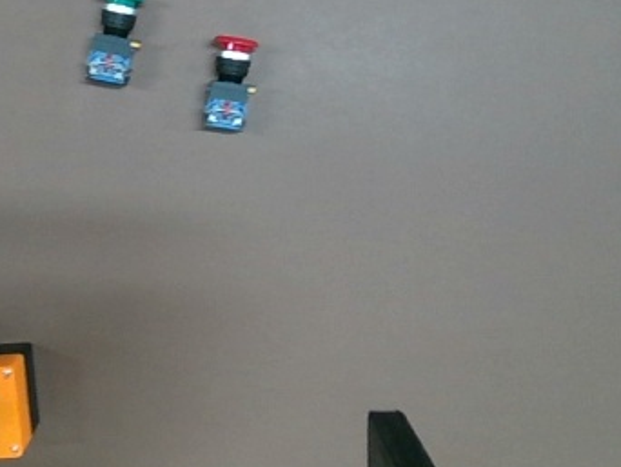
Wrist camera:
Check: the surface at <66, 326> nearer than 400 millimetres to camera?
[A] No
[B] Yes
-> A
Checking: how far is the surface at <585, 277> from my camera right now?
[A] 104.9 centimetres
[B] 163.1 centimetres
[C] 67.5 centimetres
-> C
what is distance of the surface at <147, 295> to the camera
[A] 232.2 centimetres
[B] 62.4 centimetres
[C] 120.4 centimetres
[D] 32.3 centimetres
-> B
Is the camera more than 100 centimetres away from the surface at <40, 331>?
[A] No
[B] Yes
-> A
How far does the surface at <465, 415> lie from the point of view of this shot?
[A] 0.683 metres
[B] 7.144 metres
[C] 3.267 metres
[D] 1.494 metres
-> A
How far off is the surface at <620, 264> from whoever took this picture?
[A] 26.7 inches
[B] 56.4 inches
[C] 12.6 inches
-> A
